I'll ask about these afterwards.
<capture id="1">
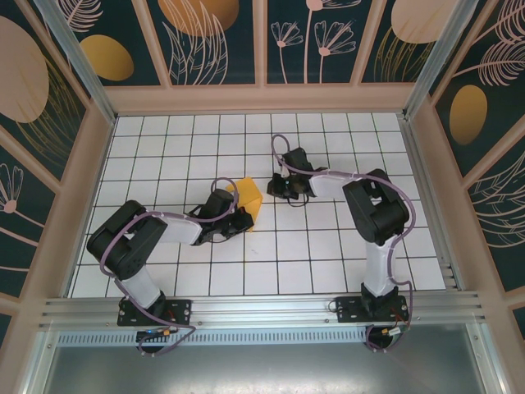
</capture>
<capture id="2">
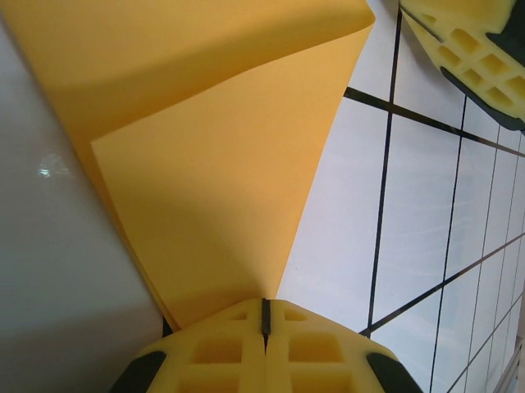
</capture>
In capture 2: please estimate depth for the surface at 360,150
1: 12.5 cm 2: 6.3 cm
1
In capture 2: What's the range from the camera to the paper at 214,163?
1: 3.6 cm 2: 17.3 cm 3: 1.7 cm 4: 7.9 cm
4
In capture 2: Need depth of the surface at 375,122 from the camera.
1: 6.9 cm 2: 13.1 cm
2
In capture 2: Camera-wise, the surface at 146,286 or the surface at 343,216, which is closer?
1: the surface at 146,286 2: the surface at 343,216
1
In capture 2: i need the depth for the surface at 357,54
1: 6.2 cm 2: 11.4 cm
2
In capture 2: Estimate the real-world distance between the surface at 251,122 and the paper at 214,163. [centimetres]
1.6 cm.
